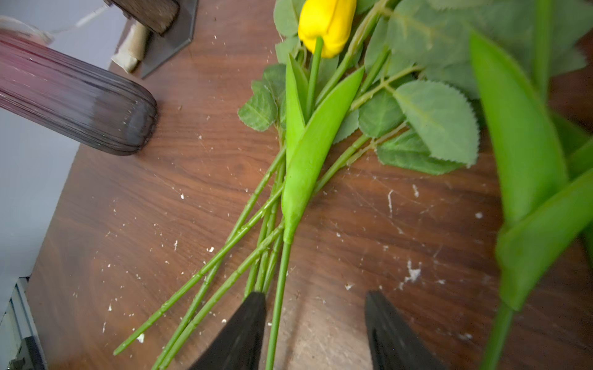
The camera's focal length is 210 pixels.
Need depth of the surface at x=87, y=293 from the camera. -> 30 centimeters
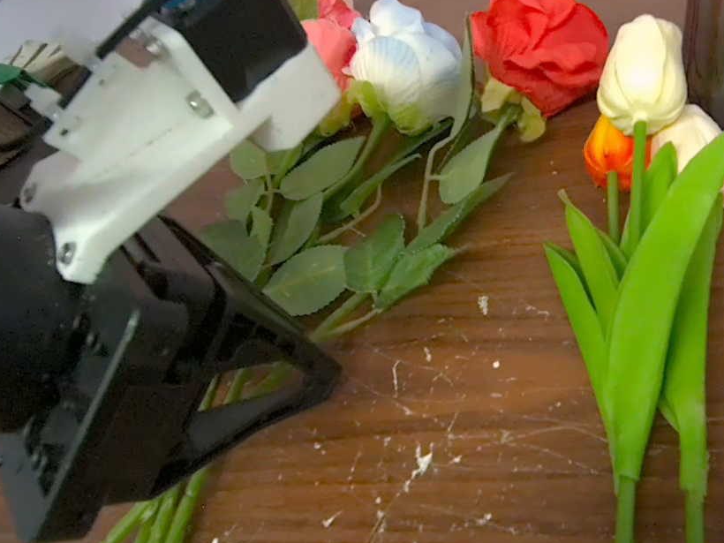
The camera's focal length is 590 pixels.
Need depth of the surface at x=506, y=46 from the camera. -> 29 centimeters
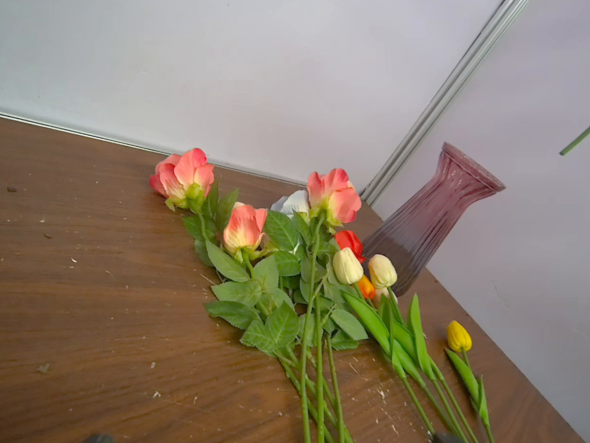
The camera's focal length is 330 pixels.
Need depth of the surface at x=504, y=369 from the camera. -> 58 centimeters
